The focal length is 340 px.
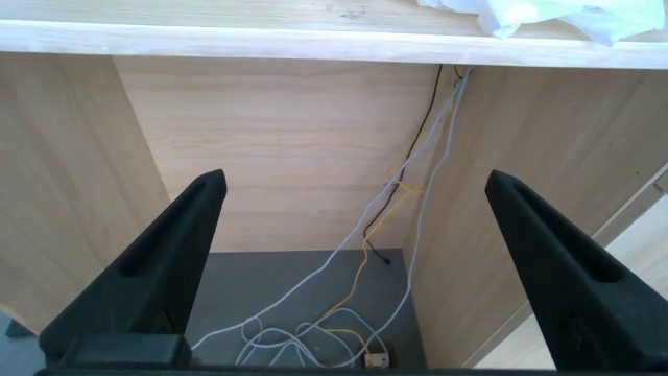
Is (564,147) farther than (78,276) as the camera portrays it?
No

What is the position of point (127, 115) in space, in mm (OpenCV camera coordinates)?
(-424, -177, 724)

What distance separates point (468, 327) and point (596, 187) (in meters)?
0.43

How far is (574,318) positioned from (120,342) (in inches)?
4.03

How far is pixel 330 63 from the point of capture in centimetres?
70.3

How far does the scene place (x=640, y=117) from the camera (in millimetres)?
365

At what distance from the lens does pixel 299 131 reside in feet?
2.68

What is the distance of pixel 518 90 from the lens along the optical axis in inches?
21.76

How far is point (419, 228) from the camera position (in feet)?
3.28

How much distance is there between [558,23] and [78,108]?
678mm

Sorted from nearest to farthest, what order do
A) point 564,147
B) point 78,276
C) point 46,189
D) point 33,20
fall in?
point 33,20
point 564,147
point 46,189
point 78,276

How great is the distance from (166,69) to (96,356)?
0.74 meters

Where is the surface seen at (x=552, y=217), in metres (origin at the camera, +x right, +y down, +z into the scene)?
(0.067, 0.005, 0.104)

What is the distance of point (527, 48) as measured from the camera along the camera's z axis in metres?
0.23

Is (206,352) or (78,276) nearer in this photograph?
(78,276)

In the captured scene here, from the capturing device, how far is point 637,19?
0.20m

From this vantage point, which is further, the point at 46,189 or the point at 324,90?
the point at 324,90

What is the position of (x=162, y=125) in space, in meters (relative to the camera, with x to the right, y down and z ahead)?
(-0.377, -0.166, 0.776)

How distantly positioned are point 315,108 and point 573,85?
0.48 m

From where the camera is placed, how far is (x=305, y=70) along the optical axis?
2.329 ft

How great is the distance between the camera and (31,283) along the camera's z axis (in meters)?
0.50

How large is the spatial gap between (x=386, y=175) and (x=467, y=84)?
1.022 ft

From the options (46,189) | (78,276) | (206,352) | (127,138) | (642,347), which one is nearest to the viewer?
(642,347)
